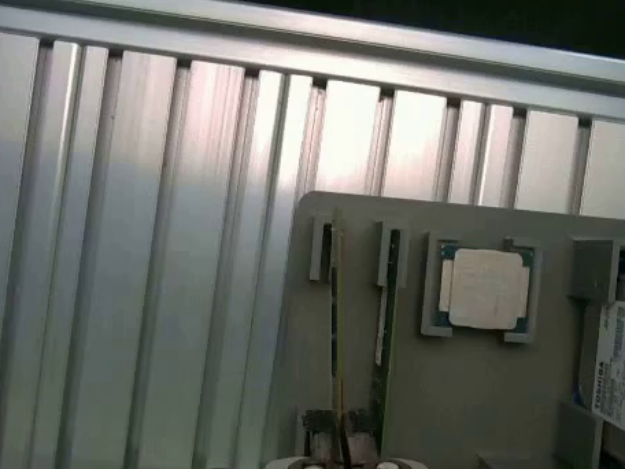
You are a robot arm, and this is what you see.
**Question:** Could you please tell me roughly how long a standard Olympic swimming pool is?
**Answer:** About 50 metres

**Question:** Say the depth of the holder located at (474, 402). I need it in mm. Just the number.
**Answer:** 306

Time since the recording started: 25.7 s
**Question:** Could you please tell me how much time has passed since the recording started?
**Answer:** 25.7 seconds have passed since the recording started.

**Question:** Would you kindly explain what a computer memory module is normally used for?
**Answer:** It is normally used to hold data temporarily while a computer is working with it.

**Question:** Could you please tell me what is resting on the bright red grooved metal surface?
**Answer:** The grooved metal surface is actually silver rather than red, and a grey holder plate is resting on it.

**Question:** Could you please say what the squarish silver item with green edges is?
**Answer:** It is a computer processor.

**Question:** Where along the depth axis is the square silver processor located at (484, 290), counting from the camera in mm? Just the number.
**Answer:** 296

